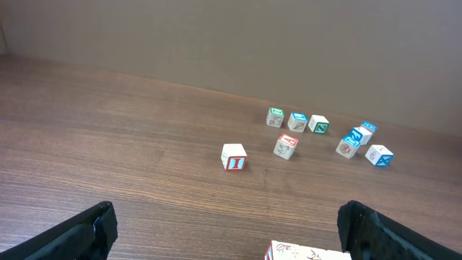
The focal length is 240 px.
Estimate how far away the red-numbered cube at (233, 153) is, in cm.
37.8
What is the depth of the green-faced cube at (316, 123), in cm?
50.5
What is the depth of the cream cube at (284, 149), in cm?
42.3
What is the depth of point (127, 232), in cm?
24.7
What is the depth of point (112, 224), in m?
0.09
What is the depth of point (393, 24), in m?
0.53
